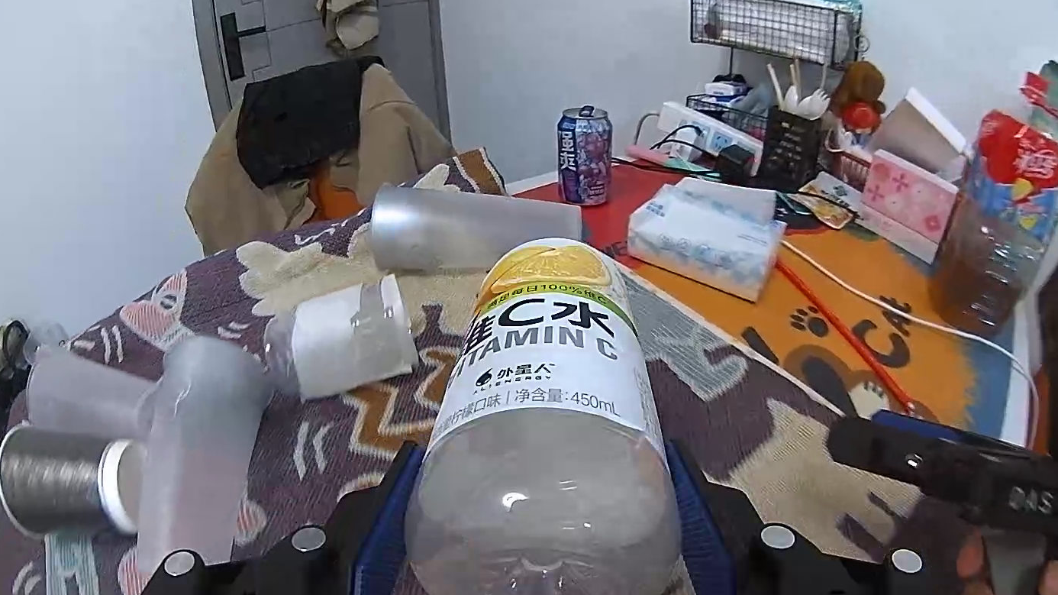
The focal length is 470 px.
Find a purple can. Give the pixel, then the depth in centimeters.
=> column 584, row 154, 51 cm
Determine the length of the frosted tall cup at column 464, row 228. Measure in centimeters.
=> 19 cm
